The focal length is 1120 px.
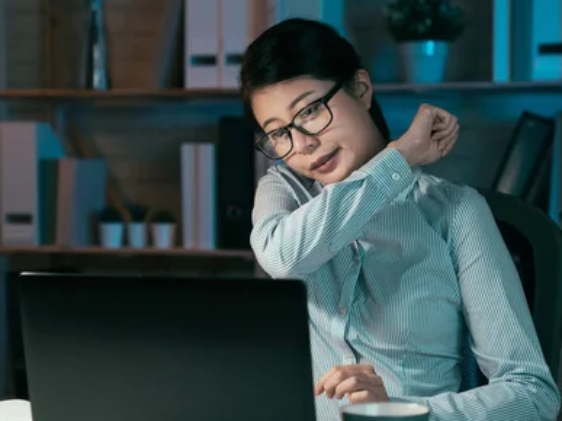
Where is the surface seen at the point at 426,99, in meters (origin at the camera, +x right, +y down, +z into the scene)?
(0.43, -0.33, 3.35)

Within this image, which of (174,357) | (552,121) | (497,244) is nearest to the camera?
(174,357)

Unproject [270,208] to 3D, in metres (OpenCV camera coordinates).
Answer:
(-0.02, 0.00, 1.90)

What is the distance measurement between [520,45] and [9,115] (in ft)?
4.99

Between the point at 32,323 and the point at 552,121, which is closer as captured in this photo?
the point at 32,323

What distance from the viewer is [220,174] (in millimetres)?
3160

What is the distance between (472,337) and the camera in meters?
1.72

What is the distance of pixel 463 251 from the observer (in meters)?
1.74

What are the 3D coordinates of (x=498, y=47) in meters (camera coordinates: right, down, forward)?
(0.58, -0.43, 3.01)

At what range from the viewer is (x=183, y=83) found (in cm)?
332

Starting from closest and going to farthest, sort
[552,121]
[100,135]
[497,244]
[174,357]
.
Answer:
[174,357], [497,244], [552,121], [100,135]

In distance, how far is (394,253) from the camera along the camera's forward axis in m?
1.78

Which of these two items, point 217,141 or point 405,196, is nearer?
point 405,196

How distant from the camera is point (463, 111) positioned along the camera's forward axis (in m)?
3.36

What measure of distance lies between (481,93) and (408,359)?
1659mm

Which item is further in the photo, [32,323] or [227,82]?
[227,82]

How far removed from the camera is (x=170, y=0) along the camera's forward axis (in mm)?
3244

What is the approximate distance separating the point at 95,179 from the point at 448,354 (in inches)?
71.6

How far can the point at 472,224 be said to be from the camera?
68.6 inches

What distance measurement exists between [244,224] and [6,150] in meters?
0.73

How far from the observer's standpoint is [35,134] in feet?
10.5

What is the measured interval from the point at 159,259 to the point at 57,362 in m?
2.43

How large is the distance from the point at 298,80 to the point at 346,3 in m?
1.69
